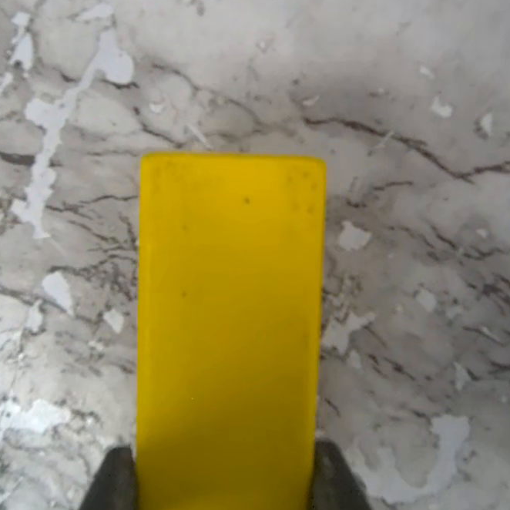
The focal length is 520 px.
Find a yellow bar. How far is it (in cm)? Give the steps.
Position in the image: (232, 212)
Opposite edges: (138, 401), (314, 405)
Span in pixels = √((314 − 138)² + (405 − 401)²) = 176 px
Actual span ≈ 2.8 cm
Distance = focal length × actual span / span in pixels = 520 × 2.8 / 176 = 8.3 cm
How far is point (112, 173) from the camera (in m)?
0.113
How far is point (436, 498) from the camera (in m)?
0.116
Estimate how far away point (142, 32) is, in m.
0.111
